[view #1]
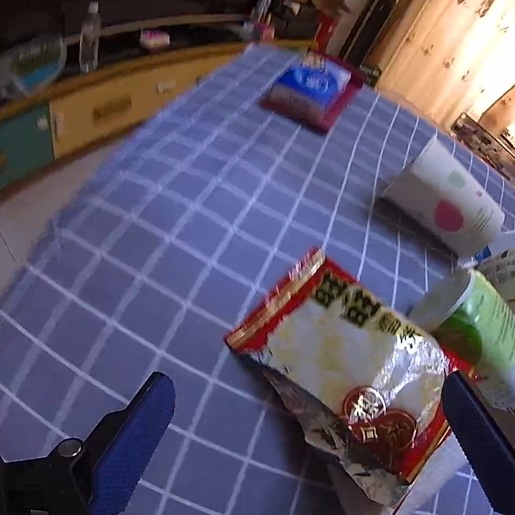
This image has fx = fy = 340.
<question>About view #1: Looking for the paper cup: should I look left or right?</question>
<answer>right</answer>
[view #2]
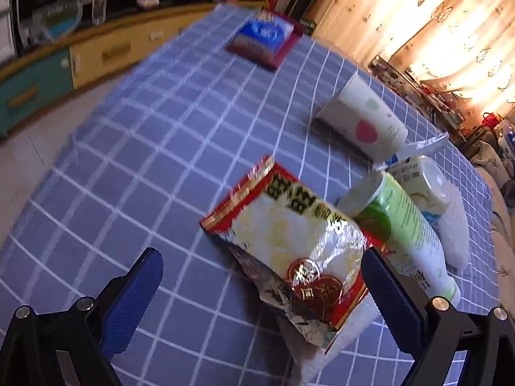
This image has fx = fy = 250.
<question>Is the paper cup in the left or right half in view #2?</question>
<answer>right</answer>
